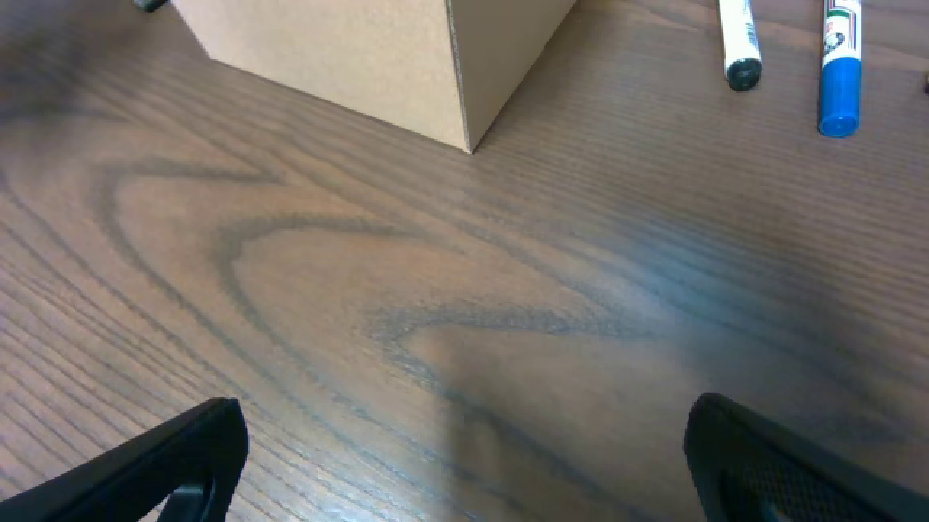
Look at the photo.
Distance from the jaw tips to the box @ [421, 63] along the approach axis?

I'd say 142 mm.

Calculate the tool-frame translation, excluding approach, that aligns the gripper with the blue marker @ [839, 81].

You'd move 177 mm to the right and 56 mm up.

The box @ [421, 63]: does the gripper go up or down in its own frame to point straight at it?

For pointing at the box @ [421, 63], the required vertical shift in the end effector's frame is up.

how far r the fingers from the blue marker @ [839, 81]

About 248 mm from the blue marker @ [839, 81].

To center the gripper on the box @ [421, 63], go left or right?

The answer is left.

